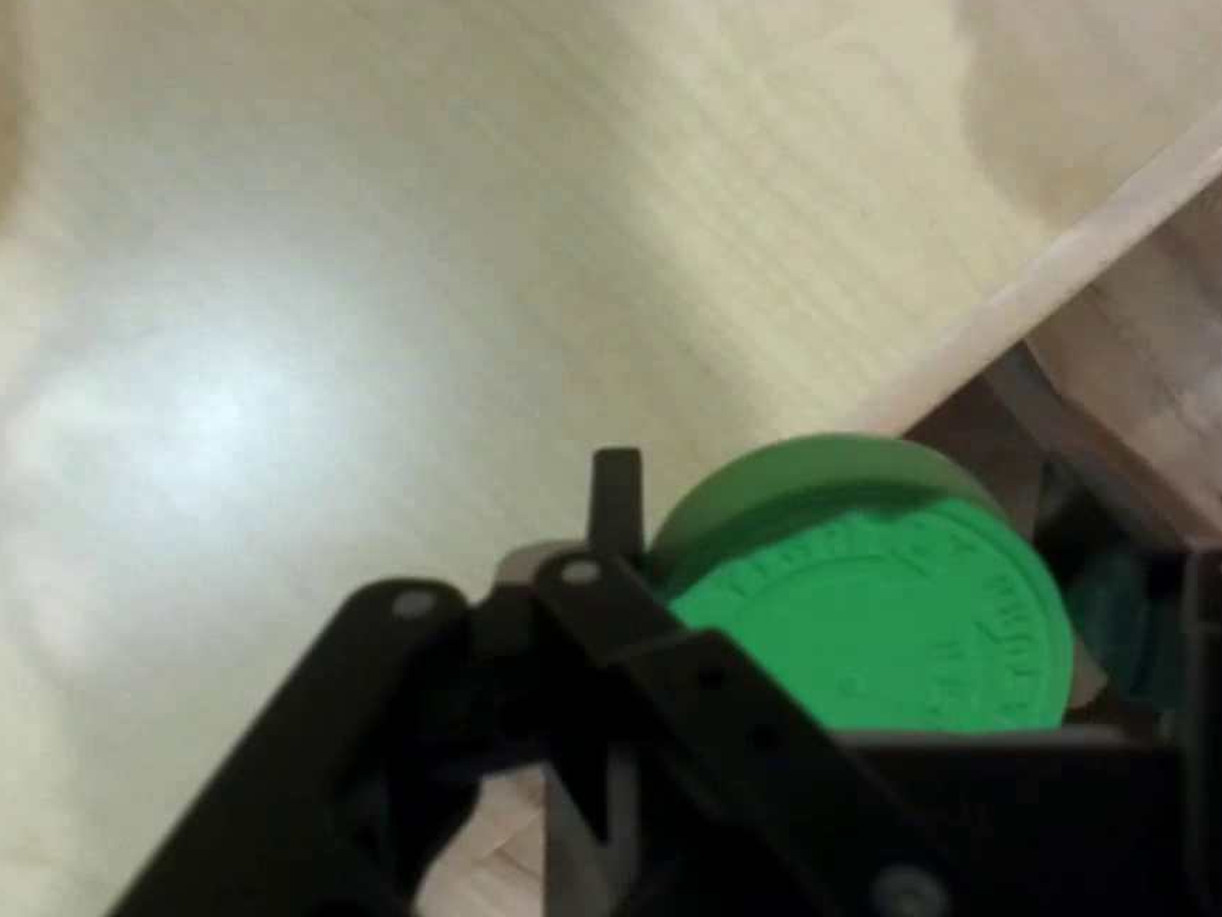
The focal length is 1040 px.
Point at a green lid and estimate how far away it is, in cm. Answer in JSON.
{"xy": [839, 550], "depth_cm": 14.4}
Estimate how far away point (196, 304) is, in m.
0.326
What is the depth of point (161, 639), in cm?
37.1
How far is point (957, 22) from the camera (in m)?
0.295
